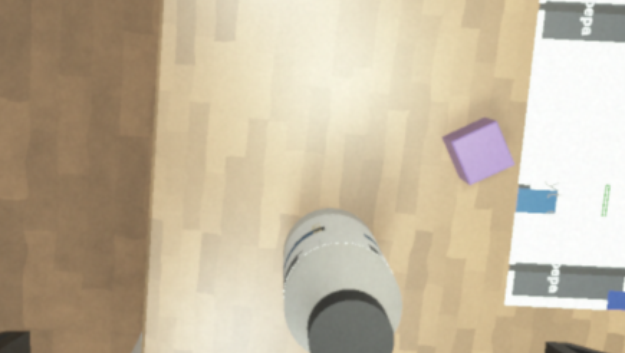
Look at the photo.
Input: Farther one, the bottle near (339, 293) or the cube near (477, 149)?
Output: cube
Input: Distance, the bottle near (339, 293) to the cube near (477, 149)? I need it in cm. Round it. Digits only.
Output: 12
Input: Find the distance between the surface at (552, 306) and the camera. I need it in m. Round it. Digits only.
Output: 0.39
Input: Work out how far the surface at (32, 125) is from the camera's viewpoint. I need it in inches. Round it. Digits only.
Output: 46
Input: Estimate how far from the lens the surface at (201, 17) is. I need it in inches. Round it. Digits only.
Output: 14
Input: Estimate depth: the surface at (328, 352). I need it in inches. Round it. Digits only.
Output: 10
